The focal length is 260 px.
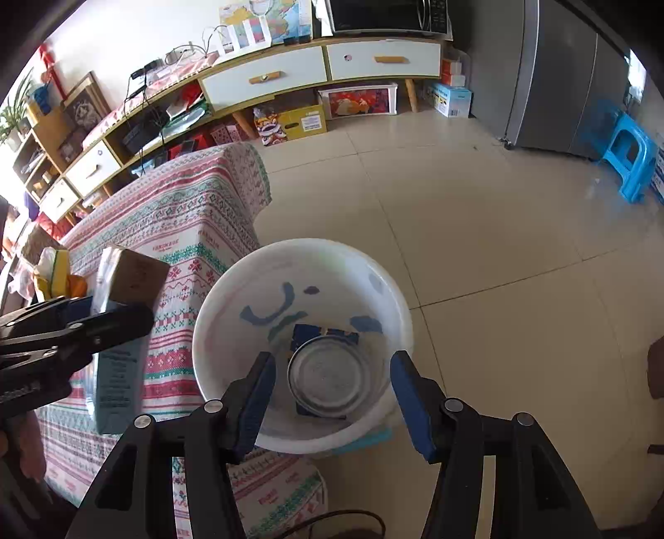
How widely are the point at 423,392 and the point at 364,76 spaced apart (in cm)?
112.5

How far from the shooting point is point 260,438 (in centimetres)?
16.0

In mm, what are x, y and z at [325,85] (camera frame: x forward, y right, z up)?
(815, -36, 866)

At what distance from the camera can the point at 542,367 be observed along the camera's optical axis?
41.0 cm

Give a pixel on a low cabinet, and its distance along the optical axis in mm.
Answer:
[291, 75], 706 mm

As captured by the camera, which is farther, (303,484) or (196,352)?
(303,484)

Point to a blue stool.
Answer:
[631,162]

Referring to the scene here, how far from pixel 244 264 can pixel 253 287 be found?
32mm

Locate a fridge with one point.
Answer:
(560, 75)

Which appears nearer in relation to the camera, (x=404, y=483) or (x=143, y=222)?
(x=143, y=222)

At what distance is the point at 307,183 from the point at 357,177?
157 millimetres

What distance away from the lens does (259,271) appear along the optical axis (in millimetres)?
253

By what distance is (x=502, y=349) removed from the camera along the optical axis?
44.9cm

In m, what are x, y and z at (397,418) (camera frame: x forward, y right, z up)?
(0.323, 0.090, -0.180)

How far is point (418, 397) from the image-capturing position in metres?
0.08

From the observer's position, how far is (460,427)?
6.3cm

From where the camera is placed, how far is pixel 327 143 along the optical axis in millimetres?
860

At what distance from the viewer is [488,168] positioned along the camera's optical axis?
70.9 centimetres

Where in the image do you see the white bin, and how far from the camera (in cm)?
(233,307), 25.2 cm

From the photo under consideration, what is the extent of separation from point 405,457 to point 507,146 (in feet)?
3.75

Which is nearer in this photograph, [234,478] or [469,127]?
[234,478]

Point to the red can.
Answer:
[330,384]
